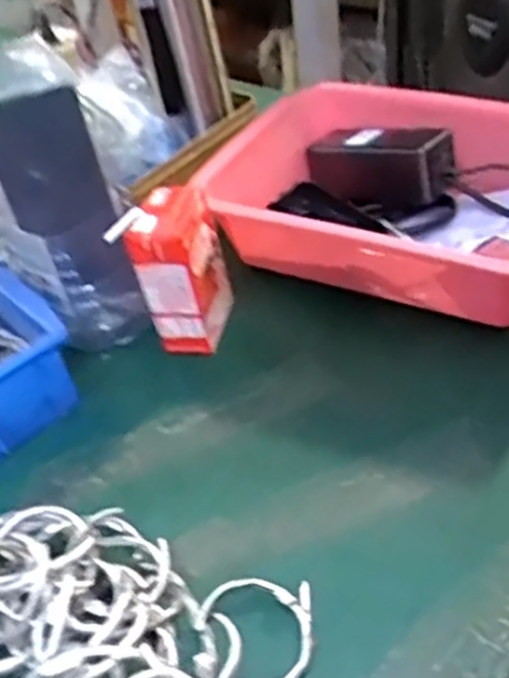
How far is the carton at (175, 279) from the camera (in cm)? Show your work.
Opposite edges: (132, 206), (213, 353)
Actual size ≈ 12.4 cm
Apparent size = √((213 − 132)² + (353 − 206)²) = 168 px
Focal length ≈ 730 px
Depth = focal length × actual size / apparent size = 730 × 12.4 / 168 = 53.9 cm
